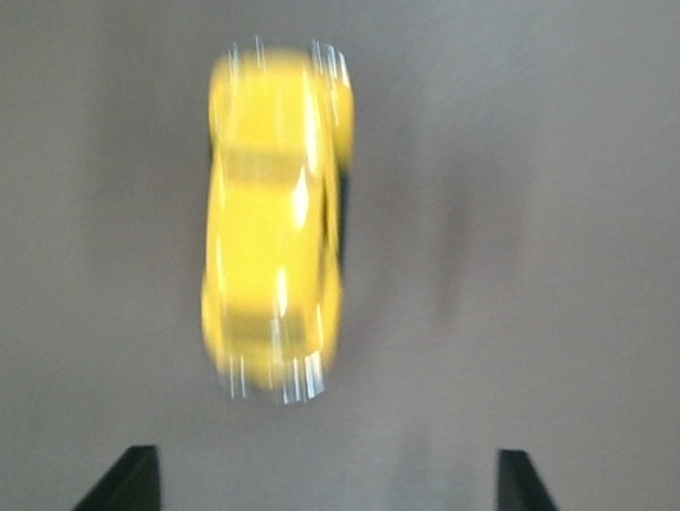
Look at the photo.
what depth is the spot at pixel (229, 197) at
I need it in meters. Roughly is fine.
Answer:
0.16 m
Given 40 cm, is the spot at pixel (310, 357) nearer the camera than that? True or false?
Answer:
true
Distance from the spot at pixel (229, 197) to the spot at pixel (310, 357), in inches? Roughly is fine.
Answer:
2 in
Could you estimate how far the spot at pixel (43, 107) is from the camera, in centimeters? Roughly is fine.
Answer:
21 cm
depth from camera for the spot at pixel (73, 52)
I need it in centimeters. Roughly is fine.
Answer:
21 cm
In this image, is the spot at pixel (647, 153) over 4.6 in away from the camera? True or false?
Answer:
true
